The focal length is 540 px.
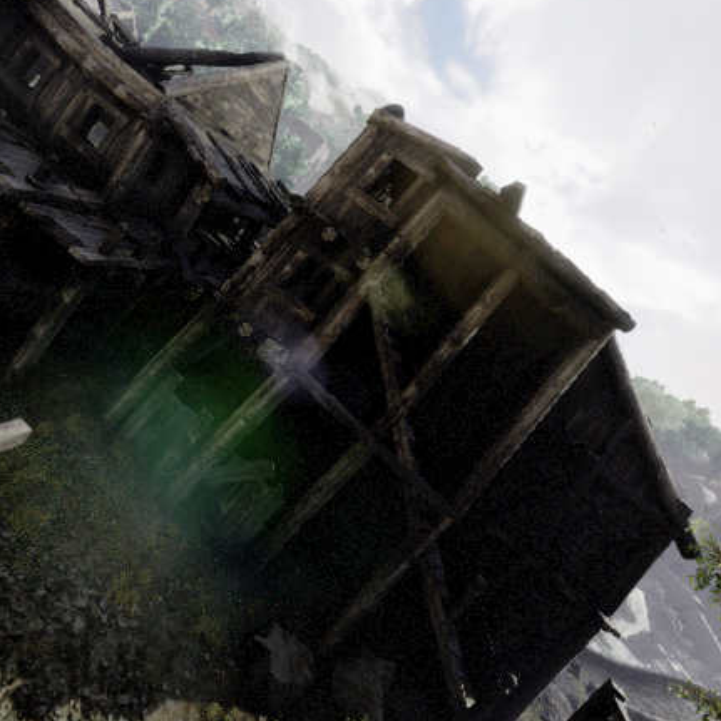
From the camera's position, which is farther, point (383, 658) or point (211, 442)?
point (383, 658)

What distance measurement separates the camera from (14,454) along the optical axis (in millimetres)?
10311

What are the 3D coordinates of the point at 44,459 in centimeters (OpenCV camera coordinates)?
(-634, 193, 1074)

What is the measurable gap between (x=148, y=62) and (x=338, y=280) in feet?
32.3

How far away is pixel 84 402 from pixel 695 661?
185 feet

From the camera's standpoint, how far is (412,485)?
1191 cm

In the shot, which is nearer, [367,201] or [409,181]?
[367,201]

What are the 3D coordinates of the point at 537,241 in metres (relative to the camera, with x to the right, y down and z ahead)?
(3.70, -2.53, 11.13)

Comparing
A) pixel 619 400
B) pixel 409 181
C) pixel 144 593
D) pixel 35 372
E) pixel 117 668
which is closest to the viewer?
pixel 117 668

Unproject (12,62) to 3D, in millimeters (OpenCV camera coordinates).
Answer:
(-8940, -7674, 12991)

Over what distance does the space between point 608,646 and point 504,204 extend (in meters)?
45.4

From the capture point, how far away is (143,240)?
11735 mm

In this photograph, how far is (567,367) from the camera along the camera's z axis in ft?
37.9

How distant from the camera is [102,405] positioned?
41.9ft

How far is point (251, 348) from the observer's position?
70.0ft

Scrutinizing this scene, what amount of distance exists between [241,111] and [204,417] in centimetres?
997

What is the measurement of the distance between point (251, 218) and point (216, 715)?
1242 cm

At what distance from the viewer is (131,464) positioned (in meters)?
12.2

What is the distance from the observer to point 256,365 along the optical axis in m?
20.0

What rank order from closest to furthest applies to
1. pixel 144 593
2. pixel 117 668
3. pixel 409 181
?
1. pixel 117 668
2. pixel 144 593
3. pixel 409 181

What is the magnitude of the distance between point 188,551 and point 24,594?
336cm

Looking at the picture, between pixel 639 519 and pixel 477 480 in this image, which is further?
pixel 639 519

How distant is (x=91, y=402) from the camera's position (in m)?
12.7
